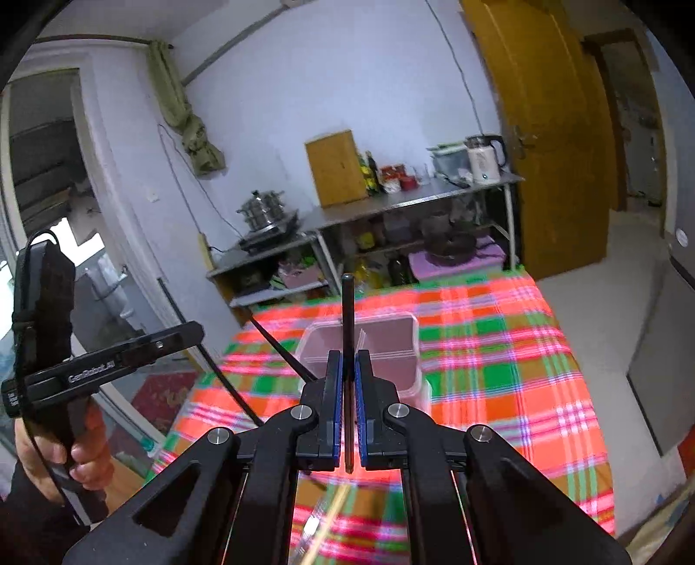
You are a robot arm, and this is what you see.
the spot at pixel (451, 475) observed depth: 5.1 cm
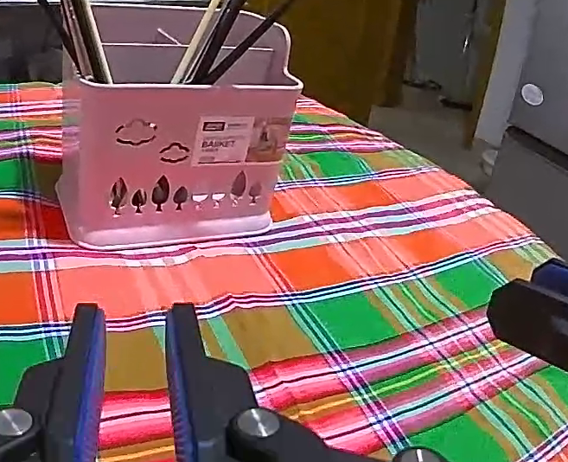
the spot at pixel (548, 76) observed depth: 109.9 cm
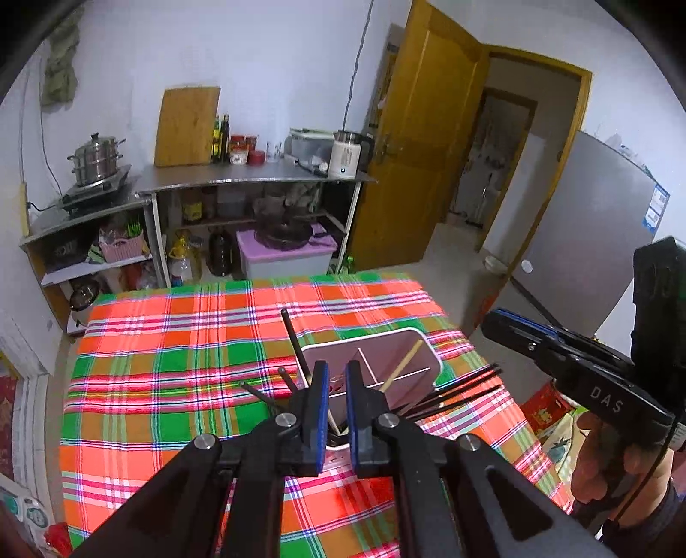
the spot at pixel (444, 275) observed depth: 219.4 cm
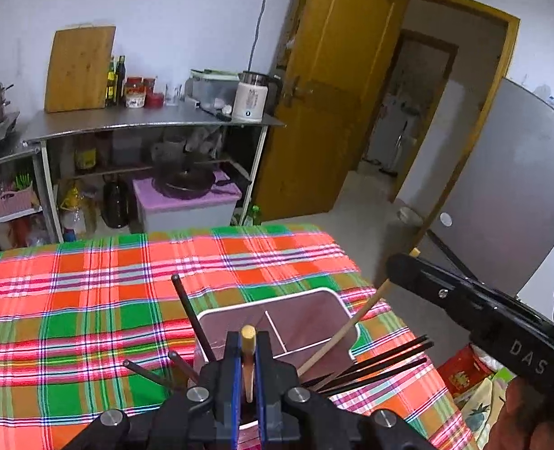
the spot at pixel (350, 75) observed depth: 153.6 cm
